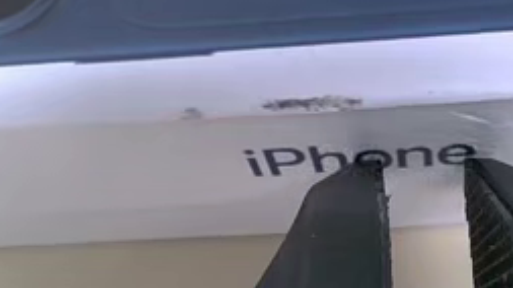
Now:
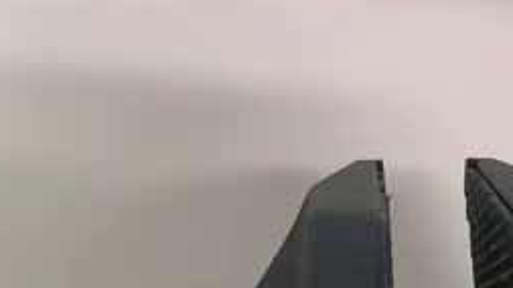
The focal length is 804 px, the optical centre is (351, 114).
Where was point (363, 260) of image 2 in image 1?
on the gripper
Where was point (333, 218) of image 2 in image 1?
on the gripper
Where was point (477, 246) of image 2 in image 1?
on the gripper
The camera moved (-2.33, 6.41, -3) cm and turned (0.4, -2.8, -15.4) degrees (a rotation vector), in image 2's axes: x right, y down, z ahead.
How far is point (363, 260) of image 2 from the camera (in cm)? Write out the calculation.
Match in image 1: it moves with the camera, so can't triangulate
Depth by eye ≈ 7.1 cm
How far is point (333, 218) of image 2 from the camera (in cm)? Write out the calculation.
Match in image 1: it moves with the camera, so can't triangulate
Depth by eye ≈ 7.6 cm
